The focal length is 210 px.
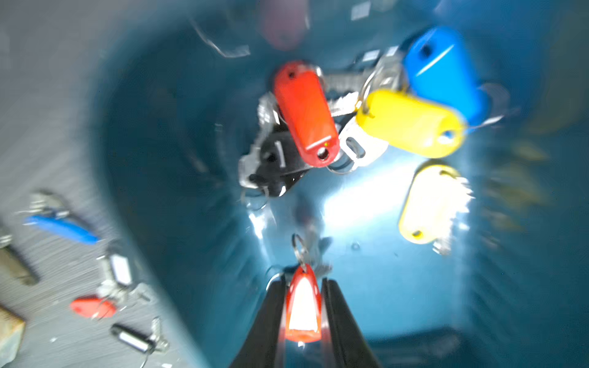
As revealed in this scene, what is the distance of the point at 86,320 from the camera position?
8.19 inches

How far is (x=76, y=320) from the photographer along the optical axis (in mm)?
210

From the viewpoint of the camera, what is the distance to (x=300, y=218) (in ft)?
0.435

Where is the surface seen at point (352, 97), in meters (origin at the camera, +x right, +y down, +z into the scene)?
(0.026, -0.036, 0.098)

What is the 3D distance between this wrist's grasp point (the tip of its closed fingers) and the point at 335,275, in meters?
0.058

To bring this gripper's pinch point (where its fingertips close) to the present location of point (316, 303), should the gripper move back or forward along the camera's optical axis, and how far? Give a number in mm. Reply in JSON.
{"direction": "back", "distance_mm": 20}

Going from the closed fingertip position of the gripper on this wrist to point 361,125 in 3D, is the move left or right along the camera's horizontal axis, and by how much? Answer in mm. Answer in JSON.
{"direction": "right", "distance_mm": 29}

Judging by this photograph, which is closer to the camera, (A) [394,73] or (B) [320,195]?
(A) [394,73]

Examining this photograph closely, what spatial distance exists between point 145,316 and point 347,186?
0.224m

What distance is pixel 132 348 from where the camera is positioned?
8.62 inches

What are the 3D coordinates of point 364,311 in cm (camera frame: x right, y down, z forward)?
(4.9, 9.3, 15.4)

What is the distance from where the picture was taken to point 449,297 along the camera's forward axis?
0.455ft

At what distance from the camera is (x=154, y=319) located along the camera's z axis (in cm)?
19.4

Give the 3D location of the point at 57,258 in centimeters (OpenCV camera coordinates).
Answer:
(-20.8, 6.5, 17.7)

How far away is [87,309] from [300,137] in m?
0.264

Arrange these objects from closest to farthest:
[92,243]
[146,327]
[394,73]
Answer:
[394,73] → [92,243] → [146,327]

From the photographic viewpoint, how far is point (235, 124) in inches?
4.45

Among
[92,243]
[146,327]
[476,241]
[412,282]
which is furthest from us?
[146,327]

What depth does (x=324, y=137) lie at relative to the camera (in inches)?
3.50

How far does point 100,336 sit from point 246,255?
0.222m

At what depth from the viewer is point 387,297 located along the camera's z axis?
0.480 ft

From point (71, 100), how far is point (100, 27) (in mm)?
47

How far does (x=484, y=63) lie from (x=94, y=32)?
187 mm

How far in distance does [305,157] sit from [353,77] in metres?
0.043

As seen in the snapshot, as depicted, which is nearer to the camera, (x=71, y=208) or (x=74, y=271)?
(x=71, y=208)

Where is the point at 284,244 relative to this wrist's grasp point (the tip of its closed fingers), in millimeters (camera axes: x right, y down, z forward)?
(-10, -7, 47)

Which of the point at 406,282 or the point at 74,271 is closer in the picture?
the point at 406,282
